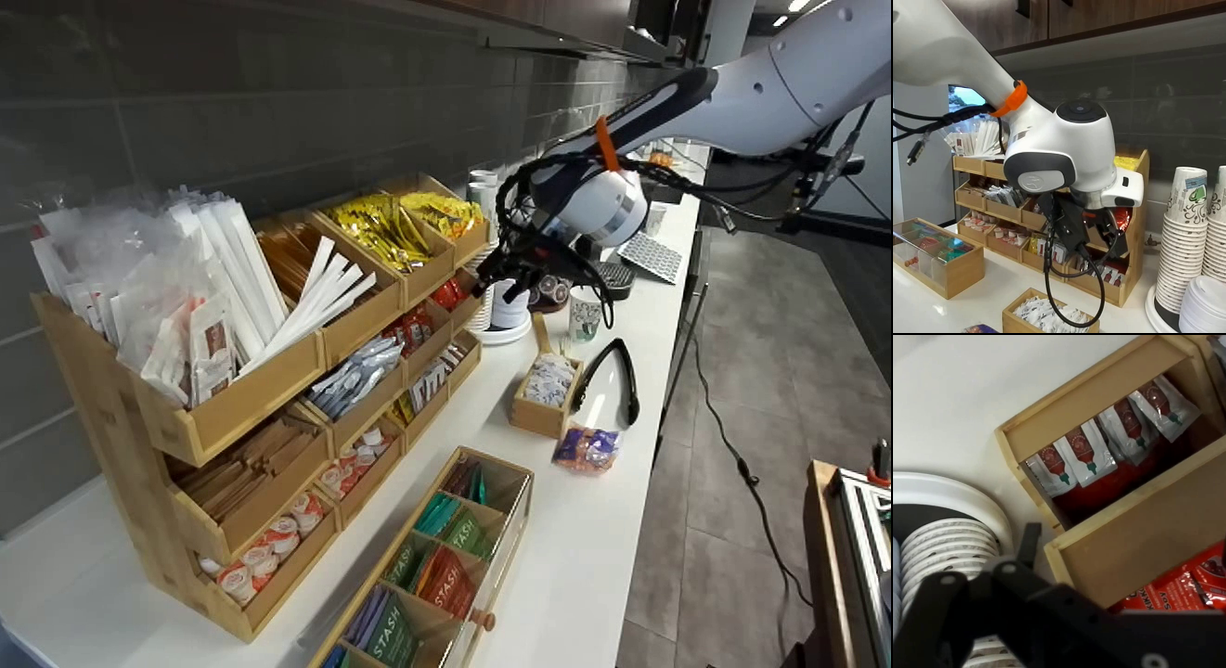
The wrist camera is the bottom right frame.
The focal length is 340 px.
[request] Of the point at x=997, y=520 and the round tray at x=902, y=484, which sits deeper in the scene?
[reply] Between the point at x=997, y=520 and the round tray at x=902, y=484, the one lying at greater depth is the point at x=997, y=520.
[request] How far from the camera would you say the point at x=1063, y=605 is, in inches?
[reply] The range from the camera to the point at x=1063, y=605 is 3.5 in.
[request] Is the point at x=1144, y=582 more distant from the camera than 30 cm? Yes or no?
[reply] no
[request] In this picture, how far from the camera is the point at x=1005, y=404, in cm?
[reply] The z-distance from the camera to the point at x=1005, y=404 is 27.4 cm.
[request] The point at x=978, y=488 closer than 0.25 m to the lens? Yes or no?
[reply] no
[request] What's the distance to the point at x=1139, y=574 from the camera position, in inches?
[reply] The depth of the point at x=1139, y=574 is 6.9 in.
